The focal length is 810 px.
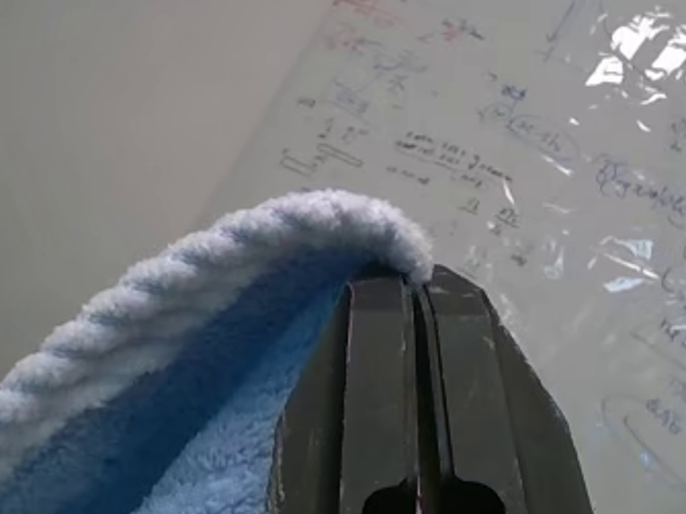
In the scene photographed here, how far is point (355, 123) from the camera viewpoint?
130.6cm

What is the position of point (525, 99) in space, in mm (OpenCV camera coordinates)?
(279, -241, 1234)

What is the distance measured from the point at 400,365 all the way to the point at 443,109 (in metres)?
1.205

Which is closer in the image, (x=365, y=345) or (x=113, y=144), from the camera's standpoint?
(x=365, y=345)

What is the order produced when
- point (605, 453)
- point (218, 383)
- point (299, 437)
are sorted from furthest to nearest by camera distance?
point (605, 453) → point (218, 383) → point (299, 437)

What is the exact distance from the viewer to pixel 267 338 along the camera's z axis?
13.2 cm

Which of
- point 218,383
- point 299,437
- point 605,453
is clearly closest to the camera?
point 299,437

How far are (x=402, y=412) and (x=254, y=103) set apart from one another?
1319 millimetres

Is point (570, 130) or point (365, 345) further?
point (570, 130)

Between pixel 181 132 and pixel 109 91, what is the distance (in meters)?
0.180

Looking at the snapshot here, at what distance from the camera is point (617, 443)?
110.2 cm

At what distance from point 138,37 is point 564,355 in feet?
3.064

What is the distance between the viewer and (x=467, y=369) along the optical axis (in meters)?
0.096

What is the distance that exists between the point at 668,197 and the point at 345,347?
1144 millimetres

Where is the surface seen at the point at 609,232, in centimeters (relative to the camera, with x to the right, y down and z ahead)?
(37.9, -3.5, 116.0)

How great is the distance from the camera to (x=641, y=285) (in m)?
1.132

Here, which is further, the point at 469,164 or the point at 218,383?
the point at 469,164

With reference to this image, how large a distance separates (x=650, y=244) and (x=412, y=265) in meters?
1.104

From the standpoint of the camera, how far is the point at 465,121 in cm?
125.2

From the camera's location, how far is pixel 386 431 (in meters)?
0.088

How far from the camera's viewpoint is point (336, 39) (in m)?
1.347

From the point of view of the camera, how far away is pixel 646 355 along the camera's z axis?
1112mm

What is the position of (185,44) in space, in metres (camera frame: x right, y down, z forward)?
(-0.284, -0.384, 1.436)
